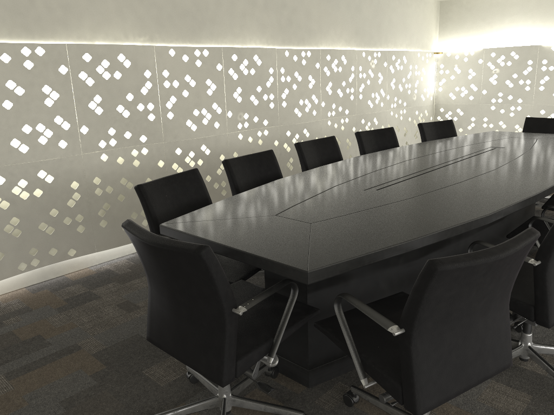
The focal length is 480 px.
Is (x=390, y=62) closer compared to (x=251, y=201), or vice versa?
(x=251, y=201)

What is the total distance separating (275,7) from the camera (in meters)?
4.04

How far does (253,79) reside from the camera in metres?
3.90

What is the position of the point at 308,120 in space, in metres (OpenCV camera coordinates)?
(0.29, -0.81, 4.47)

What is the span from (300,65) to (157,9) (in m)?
1.47

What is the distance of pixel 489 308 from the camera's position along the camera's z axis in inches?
52.1

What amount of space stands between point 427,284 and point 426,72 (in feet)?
17.8

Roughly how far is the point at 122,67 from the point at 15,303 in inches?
61.4

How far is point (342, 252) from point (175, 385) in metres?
0.96

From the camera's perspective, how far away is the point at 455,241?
225 centimetres

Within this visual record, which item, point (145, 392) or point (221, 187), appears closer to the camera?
point (145, 392)

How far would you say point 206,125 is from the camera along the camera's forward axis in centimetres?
362

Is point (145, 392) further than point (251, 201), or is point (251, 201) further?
point (251, 201)

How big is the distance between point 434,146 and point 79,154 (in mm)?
2383

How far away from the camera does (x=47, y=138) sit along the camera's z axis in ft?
9.20

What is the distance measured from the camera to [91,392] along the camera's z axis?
1902 millimetres

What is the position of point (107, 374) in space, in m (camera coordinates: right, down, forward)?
(-0.71, 0.70, 2.01)

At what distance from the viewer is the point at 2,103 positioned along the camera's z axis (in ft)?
8.57

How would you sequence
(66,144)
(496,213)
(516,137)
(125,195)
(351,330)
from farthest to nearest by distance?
(516,137) > (125,195) > (66,144) > (496,213) > (351,330)

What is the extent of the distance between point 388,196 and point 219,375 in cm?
110

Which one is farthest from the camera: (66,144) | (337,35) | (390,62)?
(390,62)

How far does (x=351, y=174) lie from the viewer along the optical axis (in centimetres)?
257

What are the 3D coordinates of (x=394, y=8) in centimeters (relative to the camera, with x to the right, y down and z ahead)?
(131, -223, 536)
